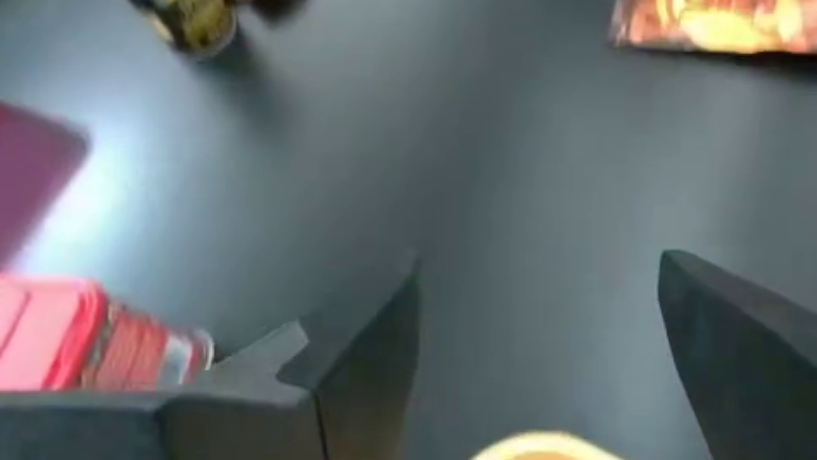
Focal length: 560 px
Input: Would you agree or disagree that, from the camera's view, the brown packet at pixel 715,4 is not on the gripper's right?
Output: disagree
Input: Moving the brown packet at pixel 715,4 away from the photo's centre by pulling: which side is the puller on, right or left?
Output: right
